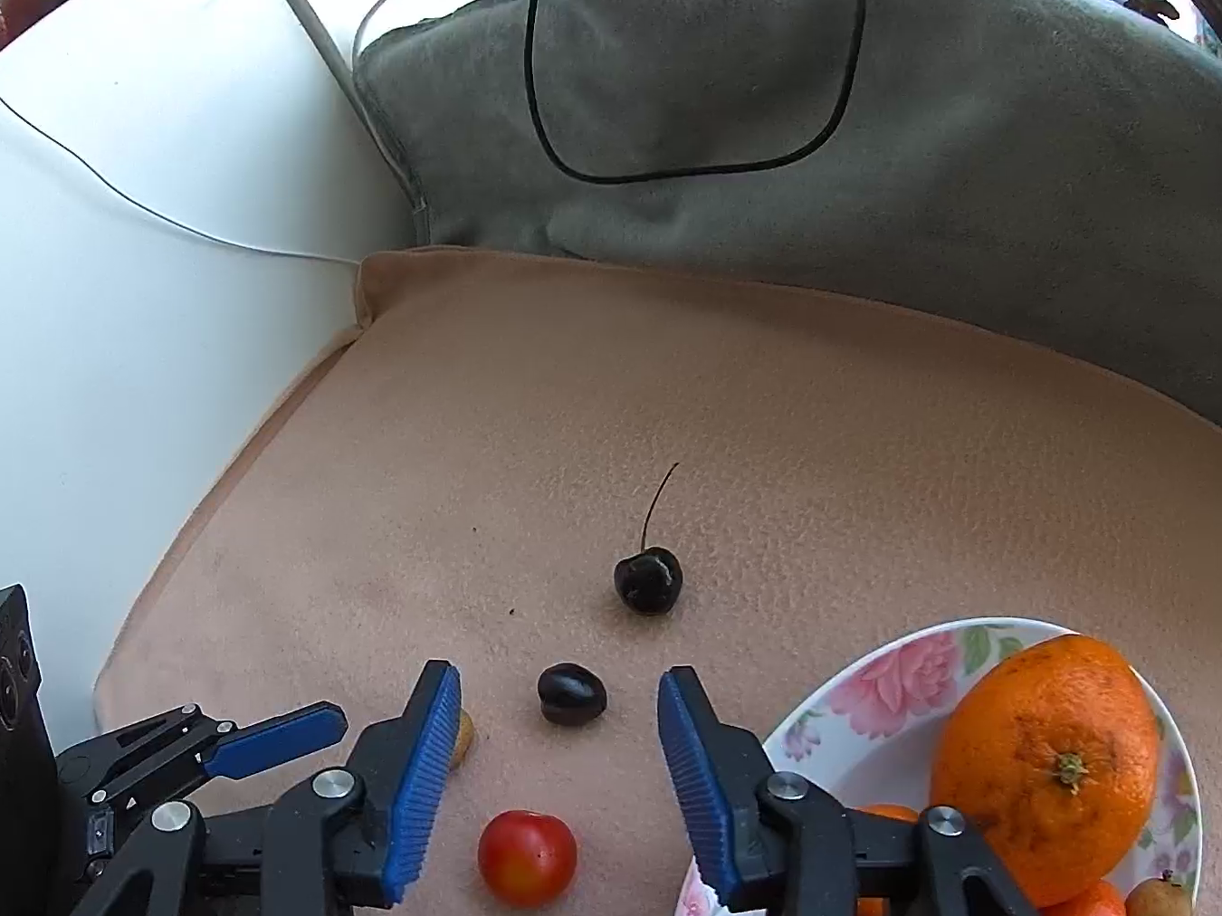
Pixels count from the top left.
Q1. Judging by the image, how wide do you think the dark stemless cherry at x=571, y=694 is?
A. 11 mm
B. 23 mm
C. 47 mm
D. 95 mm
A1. B. 23 mm

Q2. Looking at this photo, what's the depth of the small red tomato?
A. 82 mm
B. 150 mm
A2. B. 150 mm

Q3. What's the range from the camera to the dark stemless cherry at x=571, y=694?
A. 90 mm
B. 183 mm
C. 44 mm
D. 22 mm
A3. B. 183 mm

